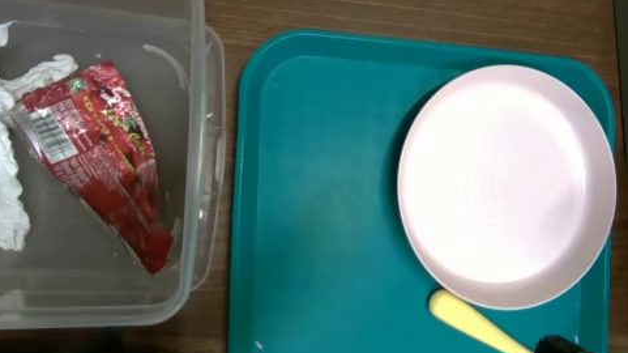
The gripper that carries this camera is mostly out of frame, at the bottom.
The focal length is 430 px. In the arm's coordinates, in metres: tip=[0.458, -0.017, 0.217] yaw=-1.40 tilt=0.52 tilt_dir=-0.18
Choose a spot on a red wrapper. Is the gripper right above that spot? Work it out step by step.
Red wrapper: pixel (78, 119)
Spot straight below the gripper: (271, 255)
Error right in the image ≈ -0.124 m
Error up in the image ≈ 0.088 m
Image right, in the arm's axes = (cos(yaw), sin(yaw)) = (cos(-1.40), sin(-1.40)) = (0.170, -0.985)
Image up, in the arm's axes = (-sin(yaw), cos(yaw)) = (0.985, 0.170)
Move = error right * image right + error up * image up = -0.124 * (0.170, -0.985) + 0.088 * (0.985, 0.170) = (0.066, 0.137) m
Target = tip + move = (0.458, -0.017) + (0.066, 0.137) = (0.524, 0.120) m
Distance to move = sqrt(0.066^2 + 0.137^2) = 0.152 m
Lined up (within 0.02 m)? 0.152 >= 0.02, so no
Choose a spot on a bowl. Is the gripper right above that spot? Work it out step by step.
Bowl: pixel (508, 188)
Spot straight below the gripper: (271, 255)
Error right in the image ≈ 0.189 m
Error up in the image ≈ 0.053 m
Image right, in the arm's axes = (cos(yaw), sin(yaw)) = (cos(-1.40), sin(-1.40)) = (0.170, -0.985)
Image up, in the arm's axes = (-sin(yaw), cos(yaw)) = (0.985, 0.170)
Move = error right * image right + error up * image up = 0.189 * (0.170, -0.985) + 0.053 * (0.985, 0.170) = (0.084, -0.177) m
Target = tip + move = (0.458, -0.017) + (0.084, -0.177) = (0.542, -0.194) m
Distance to move = sqrt(0.084^2 + (-0.177)^2) = 0.196 m
Lined up (within 0.02 m)? 0.196 >= 0.02, so no
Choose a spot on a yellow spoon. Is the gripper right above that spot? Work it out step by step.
Yellow spoon: pixel (451, 309)
Spot straight below the gripper: (271, 255)
Error right in the image ≈ 0.136 m
Error up in the image ≈ -0.041 m
Image right, in the arm's axes = (cos(yaw), sin(yaw)) = (cos(-1.40), sin(-1.40)) = (0.170, -0.985)
Image up, in the arm's axes = (-sin(yaw), cos(yaw)) = (0.985, 0.170)
Move = error right * image right + error up * image up = 0.136 * (0.170, -0.985) + (-0.041) * (0.985, 0.170) = (-0.017, -0.141) m
Target = tip + move = (0.458, -0.017) + (-0.017, -0.141) = (0.441, -0.158) m
Distance to move = sqrt((-0.017)^2 + (-0.141)^2) = 0.142 m
Lined up (within 0.02 m)? 0.142 >= 0.02, so no
